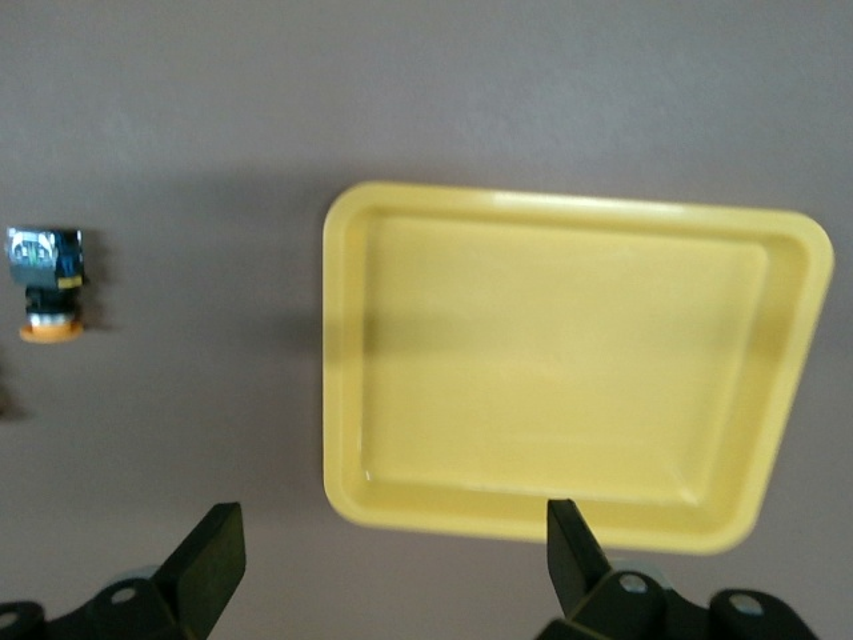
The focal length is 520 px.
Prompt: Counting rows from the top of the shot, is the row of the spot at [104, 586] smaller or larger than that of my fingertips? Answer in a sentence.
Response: The row number is larger for the spot at [104, 586].

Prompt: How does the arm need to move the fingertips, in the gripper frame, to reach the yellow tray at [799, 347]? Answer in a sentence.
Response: It needs 26.3 cm right, 2.1 cm up and 18.4 cm forward.

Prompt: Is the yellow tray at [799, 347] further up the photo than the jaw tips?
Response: Yes.

